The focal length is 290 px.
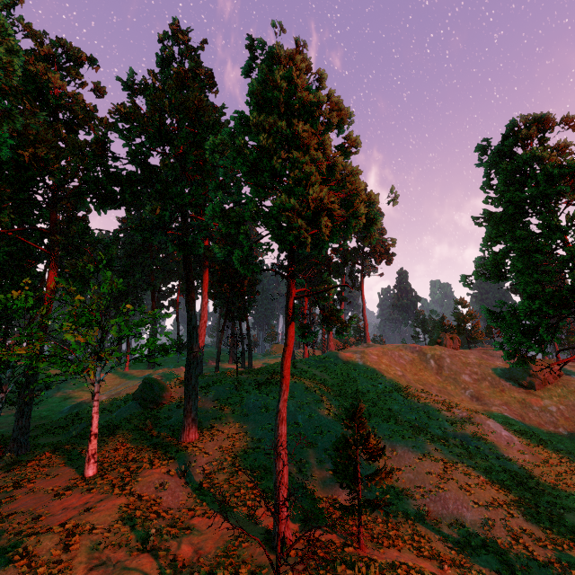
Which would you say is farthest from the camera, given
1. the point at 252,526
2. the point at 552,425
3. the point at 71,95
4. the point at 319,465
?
the point at 552,425

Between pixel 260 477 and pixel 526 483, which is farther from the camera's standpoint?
pixel 526 483

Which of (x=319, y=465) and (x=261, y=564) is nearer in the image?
(x=261, y=564)

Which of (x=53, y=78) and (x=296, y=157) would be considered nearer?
(x=296, y=157)

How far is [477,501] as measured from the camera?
1844 cm

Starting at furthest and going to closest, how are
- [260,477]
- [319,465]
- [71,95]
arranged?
[71,95], [319,465], [260,477]

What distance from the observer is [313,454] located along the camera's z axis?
19.9 m

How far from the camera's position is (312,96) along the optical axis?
1282 cm

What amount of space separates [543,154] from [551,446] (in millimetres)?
27823

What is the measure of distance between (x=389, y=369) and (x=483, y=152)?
29396 mm

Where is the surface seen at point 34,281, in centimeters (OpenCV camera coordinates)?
(-3007, -69, 3419)

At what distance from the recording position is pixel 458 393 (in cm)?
3612

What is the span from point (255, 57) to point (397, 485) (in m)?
27.7

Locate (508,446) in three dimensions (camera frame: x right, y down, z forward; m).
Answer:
(20.02, 14.39, 26.09)

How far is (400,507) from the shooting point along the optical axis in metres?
17.8

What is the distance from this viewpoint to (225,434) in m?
20.5

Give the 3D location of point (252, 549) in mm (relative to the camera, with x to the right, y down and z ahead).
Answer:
(-1420, 10476, 11500)

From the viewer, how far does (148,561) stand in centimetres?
1048

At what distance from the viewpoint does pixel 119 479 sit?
15352 millimetres

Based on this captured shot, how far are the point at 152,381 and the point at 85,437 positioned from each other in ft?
24.4

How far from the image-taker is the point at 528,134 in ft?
49.3

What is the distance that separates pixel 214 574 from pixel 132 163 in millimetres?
25147

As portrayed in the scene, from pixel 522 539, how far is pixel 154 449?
22.4m
